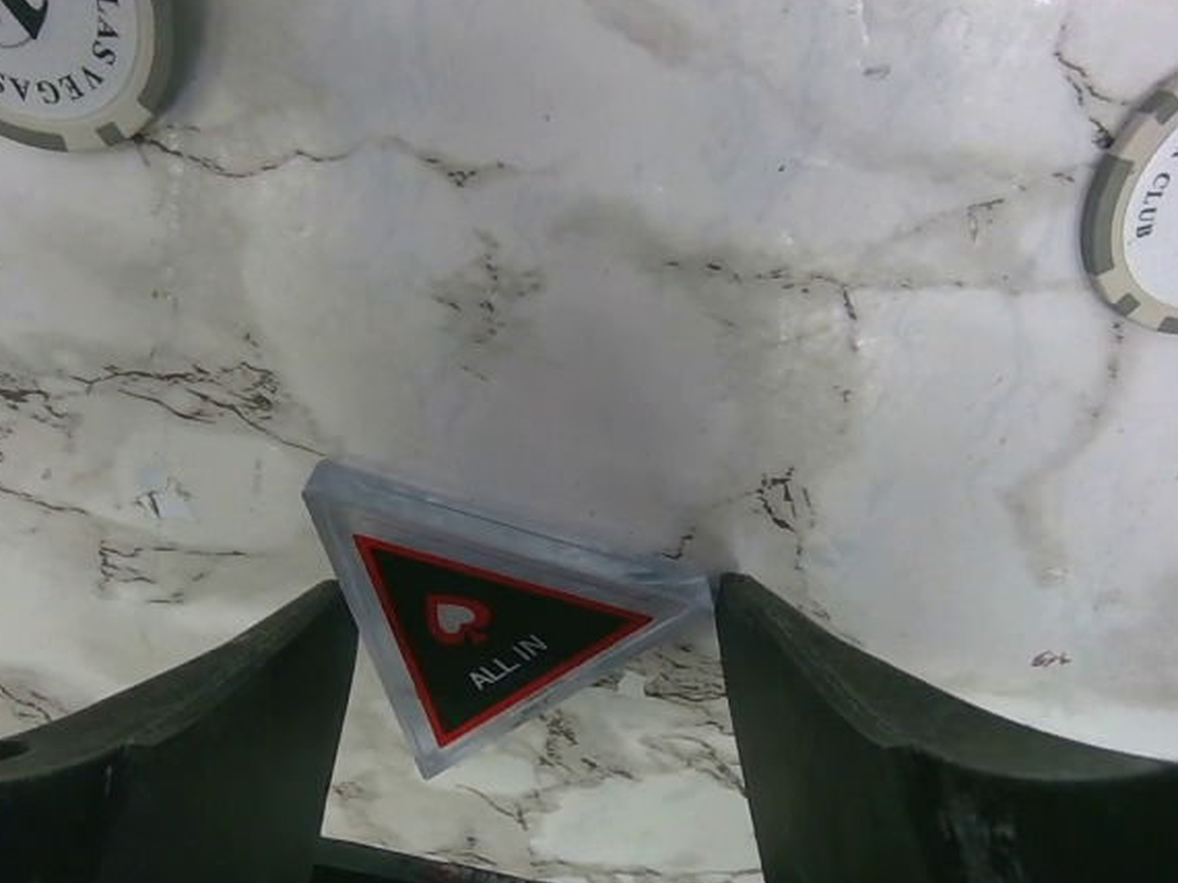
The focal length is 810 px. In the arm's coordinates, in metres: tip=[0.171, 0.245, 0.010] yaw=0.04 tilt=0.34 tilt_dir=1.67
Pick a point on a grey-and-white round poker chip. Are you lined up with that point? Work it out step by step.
Grey-and-white round poker chip: pixel (1152, 217)
Going straight down, the gripper lands at: (535, 596)
Offset right in the image ≈ 0.088 m
Offset up in the image ≈ 0.068 m
Image right, in the arm's axes = (cos(yaw), sin(yaw)) = (cos(0.04), sin(0.04)) = (0.999, 0.040)
Image up, in the arm's axes = (-sin(yaw), cos(yaw)) = (-0.040, 0.999)
Move = offset right × image right + offset up × image up = 0.088 × (0.999, 0.040) + 0.068 × (-0.040, 0.999) = (0.085, 0.071) m
Goal = tip + move = (0.171, 0.245) + (0.085, 0.071) = (0.256, 0.316) m
Length of the move = √(0.085² + 0.071²) = 0.111 m
Lined up (within 0.02 m)? 0.111 ≥ 0.02, so no
